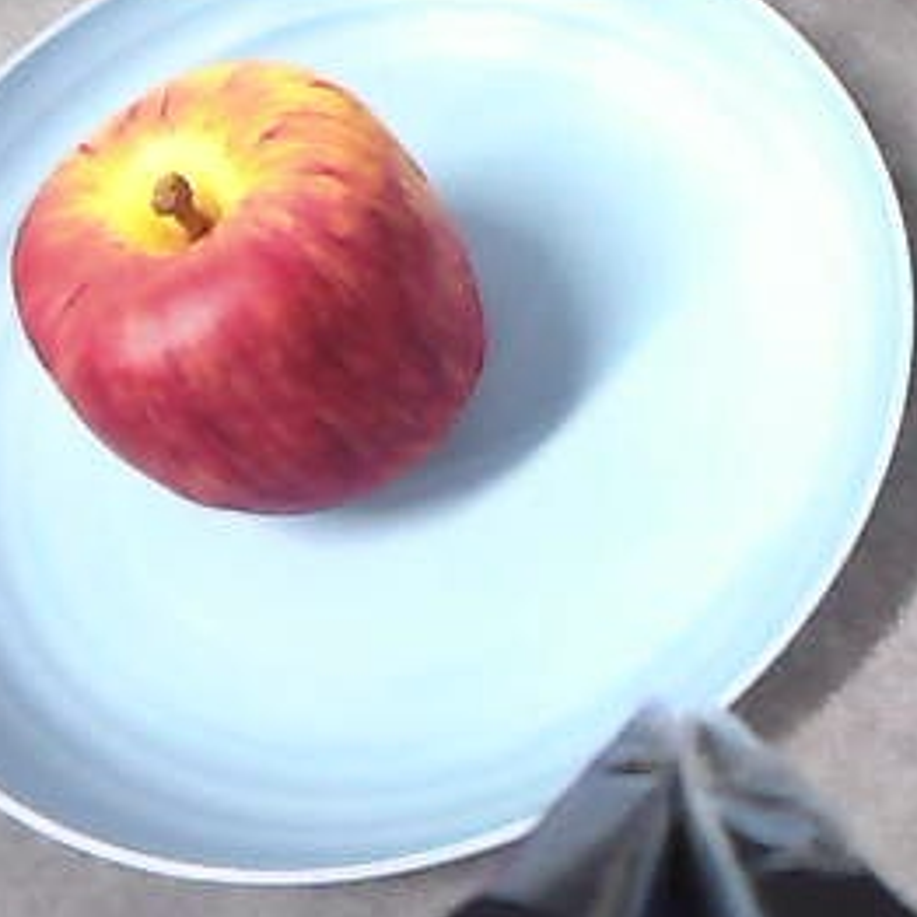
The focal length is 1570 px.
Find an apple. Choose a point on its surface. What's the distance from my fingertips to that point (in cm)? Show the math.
Where the fingertips would meet: pixel (677, 751), depth ≈ 13.4 cm
Apple: pixel (246, 285), depth ≈ 23.8 cm
Ahead = object depth - fingertip depth = 23.8 - 13.4 = 10.4 cm
Right of the fingertips ≈ -6.5 cm
Down from the fingertips ≈ -5.0 cm
Straight-line distance = sqrt(ahead^2 + right^2 + down^2) = sqrt(10.4^2 + (-6.5)^2 + (-5.0)^2) = 13.2 cm
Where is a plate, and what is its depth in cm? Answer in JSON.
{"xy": [652, 418], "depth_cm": 29.7}
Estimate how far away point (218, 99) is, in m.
0.254
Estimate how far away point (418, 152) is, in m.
0.332
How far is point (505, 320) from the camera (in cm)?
31.0
